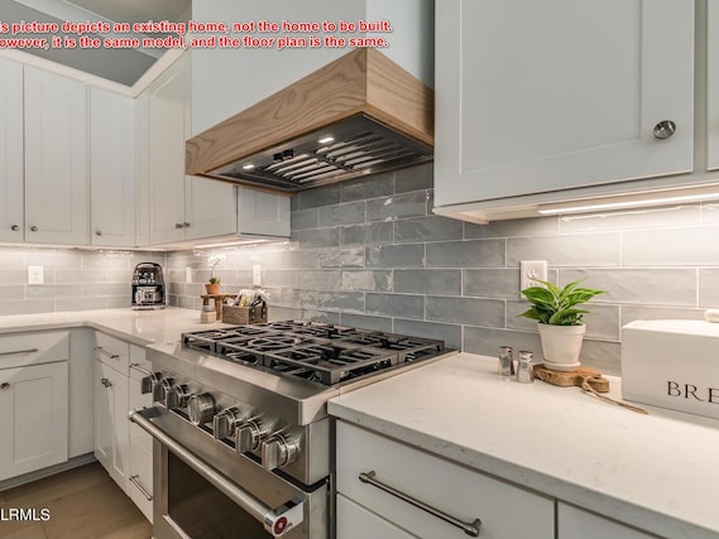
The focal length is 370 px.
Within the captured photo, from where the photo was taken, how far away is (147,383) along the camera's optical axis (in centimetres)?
130

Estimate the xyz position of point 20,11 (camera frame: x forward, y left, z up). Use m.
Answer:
(2.26, 2.12, 1.61)

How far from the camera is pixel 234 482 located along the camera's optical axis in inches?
37.6

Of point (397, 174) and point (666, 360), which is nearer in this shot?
point (666, 360)

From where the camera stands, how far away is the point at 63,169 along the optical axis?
223cm

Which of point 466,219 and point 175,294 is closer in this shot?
point 466,219

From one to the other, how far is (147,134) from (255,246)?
1.08m

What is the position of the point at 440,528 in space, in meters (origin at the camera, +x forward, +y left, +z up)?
(0.65, -0.14, -0.46)

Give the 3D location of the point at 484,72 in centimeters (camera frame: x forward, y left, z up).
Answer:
(91, -31, 48)

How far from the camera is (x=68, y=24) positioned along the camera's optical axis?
2.40m

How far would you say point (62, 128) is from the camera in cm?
223

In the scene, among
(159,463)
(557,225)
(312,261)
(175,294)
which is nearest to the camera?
(557,225)

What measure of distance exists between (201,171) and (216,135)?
6.8 inches

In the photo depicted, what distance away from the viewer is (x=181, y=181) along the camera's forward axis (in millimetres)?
2015

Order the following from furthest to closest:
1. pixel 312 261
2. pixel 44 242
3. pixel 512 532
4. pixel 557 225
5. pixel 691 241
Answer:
pixel 44 242 → pixel 312 261 → pixel 557 225 → pixel 691 241 → pixel 512 532

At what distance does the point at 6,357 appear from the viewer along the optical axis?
185 centimetres

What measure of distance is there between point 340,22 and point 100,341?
2.01m

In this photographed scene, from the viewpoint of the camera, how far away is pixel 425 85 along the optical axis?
1.08 m

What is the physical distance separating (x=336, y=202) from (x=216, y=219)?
60 cm

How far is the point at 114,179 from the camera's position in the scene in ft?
7.99

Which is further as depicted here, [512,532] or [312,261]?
[312,261]

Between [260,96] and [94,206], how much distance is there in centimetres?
180

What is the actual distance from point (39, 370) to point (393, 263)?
2.00m
